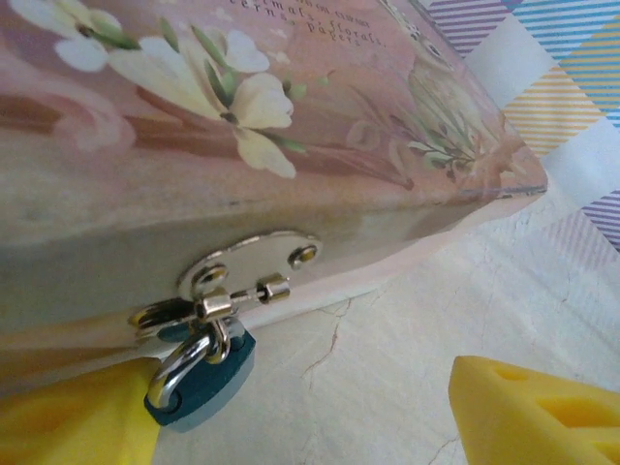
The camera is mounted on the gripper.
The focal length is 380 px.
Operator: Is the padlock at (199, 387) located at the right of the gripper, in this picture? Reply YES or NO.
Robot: NO.
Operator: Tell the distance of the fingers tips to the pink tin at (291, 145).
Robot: 2.2 inches in a straight line.
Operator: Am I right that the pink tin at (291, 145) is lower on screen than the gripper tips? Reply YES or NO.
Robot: NO.
